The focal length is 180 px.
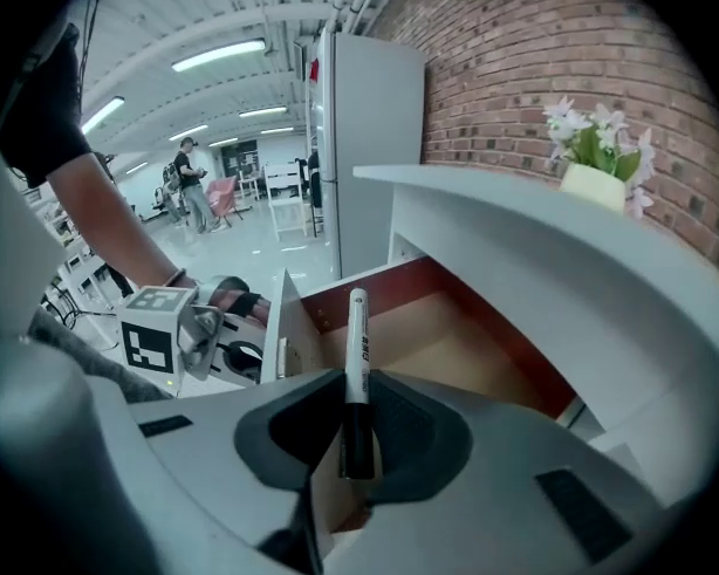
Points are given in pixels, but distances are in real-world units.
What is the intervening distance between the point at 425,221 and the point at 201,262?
244.3 cm

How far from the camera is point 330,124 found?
0.692 meters

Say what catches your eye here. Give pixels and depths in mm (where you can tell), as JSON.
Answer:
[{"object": "drawer", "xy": [466, 336]}, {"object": "black cap", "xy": [357, 444], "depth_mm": 81}]

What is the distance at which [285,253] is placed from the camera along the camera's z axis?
174.2 centimetres

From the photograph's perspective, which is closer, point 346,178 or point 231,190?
point 346,178

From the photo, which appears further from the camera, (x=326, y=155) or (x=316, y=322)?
(x=326, y=155)

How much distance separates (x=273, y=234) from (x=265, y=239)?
0.553 ft

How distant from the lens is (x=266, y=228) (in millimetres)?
2491

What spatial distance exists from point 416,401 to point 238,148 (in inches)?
242.85

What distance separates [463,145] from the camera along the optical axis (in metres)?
0.654

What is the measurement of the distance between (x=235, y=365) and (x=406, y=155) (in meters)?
1.188

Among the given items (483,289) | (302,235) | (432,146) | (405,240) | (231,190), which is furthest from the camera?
(231,190)

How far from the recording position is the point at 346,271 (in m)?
1.215

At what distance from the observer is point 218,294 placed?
0.547ft

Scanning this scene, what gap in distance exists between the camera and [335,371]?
0.334 ft

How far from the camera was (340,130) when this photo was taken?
716 millimetres

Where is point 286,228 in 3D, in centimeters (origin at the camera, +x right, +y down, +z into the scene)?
(-101.8, -81.3, 229.9)

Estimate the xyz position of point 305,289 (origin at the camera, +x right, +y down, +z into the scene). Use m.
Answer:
(-0.389, 0.017, 1.238)
